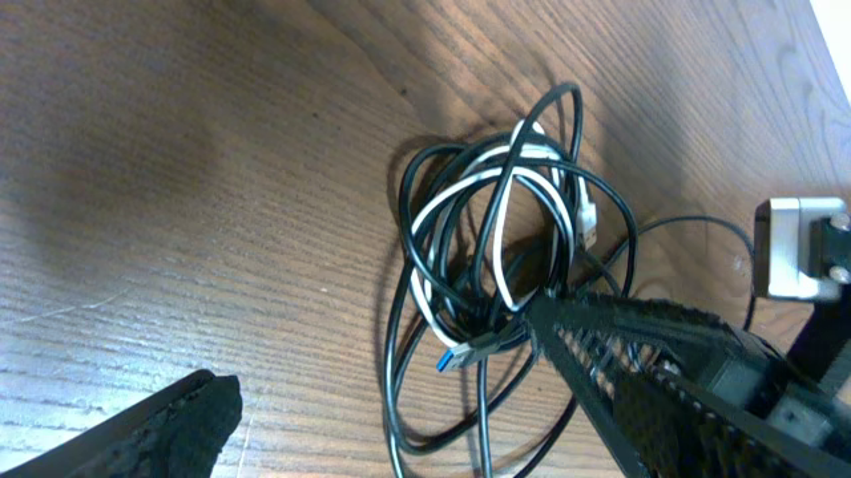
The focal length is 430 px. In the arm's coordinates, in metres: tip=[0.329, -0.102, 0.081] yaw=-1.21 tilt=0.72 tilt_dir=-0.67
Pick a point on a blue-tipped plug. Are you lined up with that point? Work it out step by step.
Blue-tipped plug: pixel (452, 359)
Going straight down, the gripper lands at: (286, 306)
Offset right in the picture ≈ 0.075 m
Offset up in the picture ≈ -0.036 m
Picture right, in the arm's axes = (cos(yaw), sin(yaw)) = (cos(-1.21), sin(-1.21)) = (0.353, -0.936)
Picture up, in the arm's axes = (-sin(yaw), cos(yaw)) = (0.936, 0.353)
Move = offset right · picture right + offset up · picture up = 0.075 · (0.353, -0.936) + (-0.036) · (0.936, 0.353) = (-0.007, -0.083) m
New position = tip + move = (0.329, -0.102) + (-0.007, -0.083) = (0.322, -0.185) m
Distance to move = √((-0.007)² + (-0.083)²) = 0.083 m
Lined up (within 0.02 m)? 0.083 ≥ 0.02, so no
